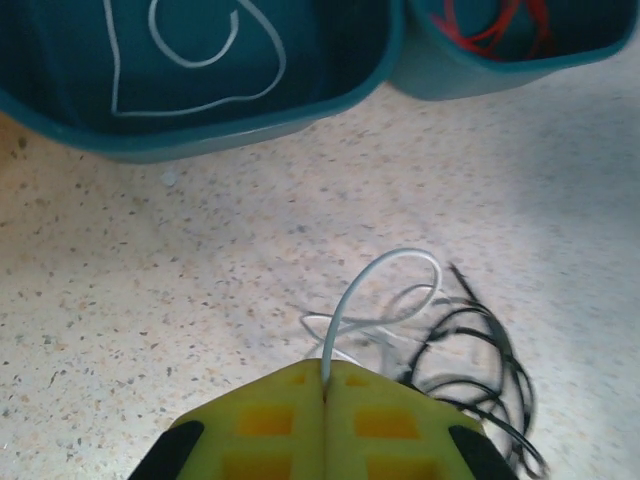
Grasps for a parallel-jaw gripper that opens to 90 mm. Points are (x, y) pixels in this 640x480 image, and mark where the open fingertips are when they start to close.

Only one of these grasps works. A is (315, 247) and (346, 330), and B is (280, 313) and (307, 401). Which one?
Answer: A

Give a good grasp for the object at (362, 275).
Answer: [[342, 258], [353, 298]]

